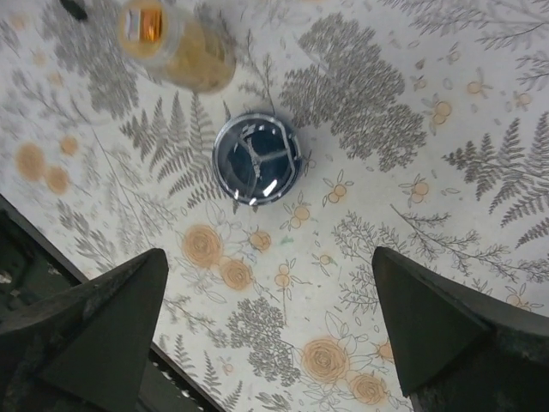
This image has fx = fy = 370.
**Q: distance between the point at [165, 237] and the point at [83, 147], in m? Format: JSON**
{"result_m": 0.13}

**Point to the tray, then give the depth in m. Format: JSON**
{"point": null, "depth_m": null}

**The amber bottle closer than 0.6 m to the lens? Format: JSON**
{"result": true}

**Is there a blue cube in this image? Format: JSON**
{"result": false}

